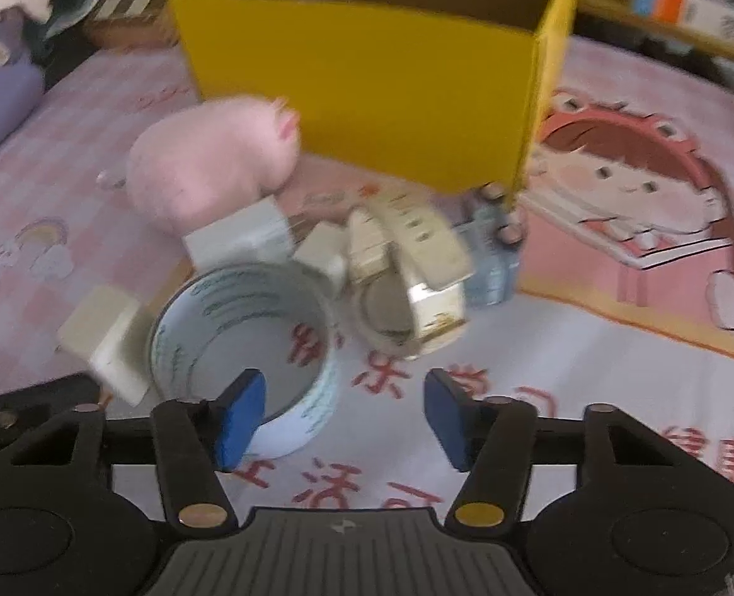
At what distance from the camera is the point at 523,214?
0.905 ft

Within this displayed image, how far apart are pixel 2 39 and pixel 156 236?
431mm

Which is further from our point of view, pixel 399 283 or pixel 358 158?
pixel 358 158

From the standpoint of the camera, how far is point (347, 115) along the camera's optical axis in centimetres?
26.9

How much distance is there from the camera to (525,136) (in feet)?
0.741

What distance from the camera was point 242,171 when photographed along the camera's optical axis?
24.6cm

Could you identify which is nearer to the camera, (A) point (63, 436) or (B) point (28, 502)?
(B) point (28, 502)

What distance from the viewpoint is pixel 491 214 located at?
0.225 metres

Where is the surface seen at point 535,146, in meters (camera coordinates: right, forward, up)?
(0.122, 0.311, 0.107)

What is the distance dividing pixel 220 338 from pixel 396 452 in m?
0.110

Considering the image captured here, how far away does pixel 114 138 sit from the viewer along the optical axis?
0.355 metres

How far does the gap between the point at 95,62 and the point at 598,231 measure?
0.569 m

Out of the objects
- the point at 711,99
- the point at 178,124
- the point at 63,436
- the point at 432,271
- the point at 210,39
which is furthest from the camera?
the point at 711,99

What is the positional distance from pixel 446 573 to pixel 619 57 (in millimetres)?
504

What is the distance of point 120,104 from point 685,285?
496 mm

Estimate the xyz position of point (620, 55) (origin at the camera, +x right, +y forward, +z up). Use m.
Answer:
(0.270, 0.391, 0.247)

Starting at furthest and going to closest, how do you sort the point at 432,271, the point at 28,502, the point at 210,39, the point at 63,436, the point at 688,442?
the point at 210,39 → the point at 688,442 → the point at 432,271 → the point at 63,436 → the point at 28,502

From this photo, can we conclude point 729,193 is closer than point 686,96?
Yes

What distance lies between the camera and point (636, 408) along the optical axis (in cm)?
20.4

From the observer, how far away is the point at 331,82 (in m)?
0.253

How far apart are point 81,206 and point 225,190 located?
16.0 cm

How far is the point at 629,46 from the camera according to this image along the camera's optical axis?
1.420 feet

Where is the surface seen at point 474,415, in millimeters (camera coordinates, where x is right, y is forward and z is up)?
(24, 102, -27)
